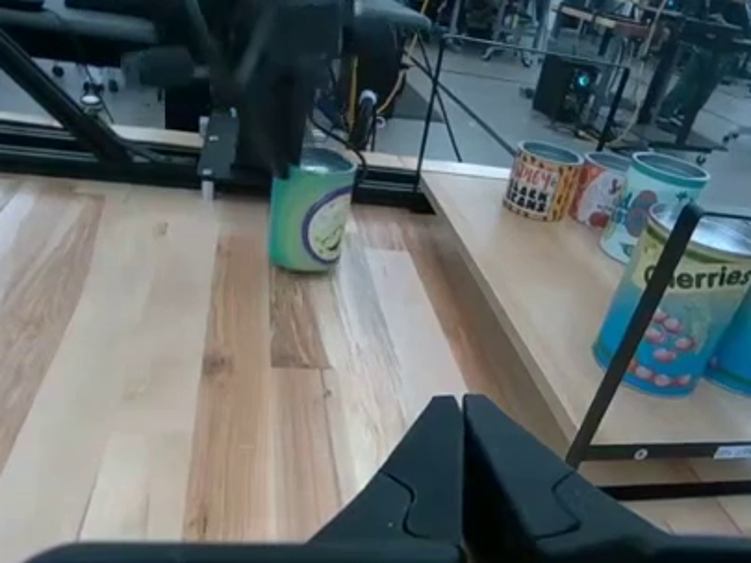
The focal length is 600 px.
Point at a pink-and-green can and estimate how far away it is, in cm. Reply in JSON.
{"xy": [310, 212], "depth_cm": 47.9}
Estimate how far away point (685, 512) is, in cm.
35.0
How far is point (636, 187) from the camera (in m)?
0.507
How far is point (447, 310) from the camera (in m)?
0.500
